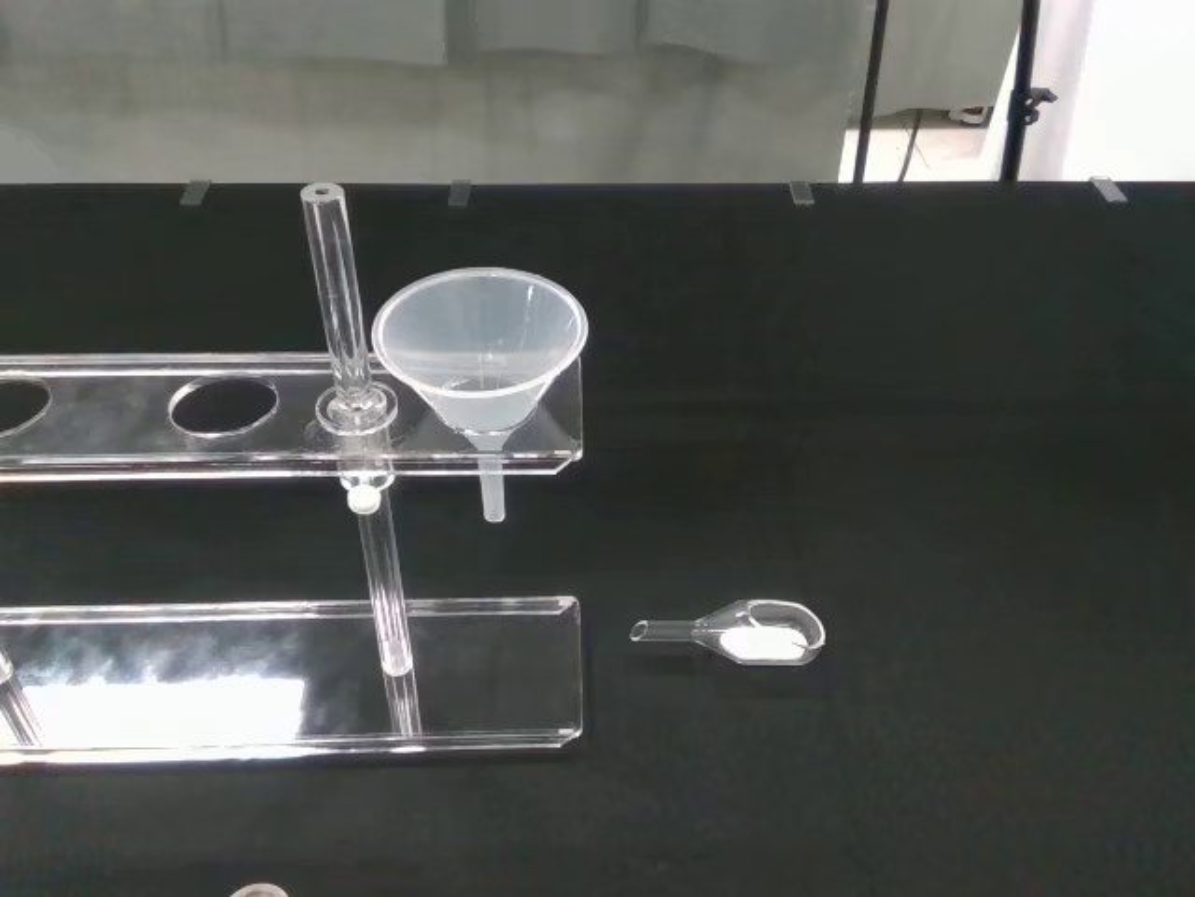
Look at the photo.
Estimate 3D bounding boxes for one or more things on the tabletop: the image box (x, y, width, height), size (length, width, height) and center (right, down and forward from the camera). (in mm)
- clear glass scoop: [629, 600, 196, 65], [104, 27, 19], [72, 103, 631] mm

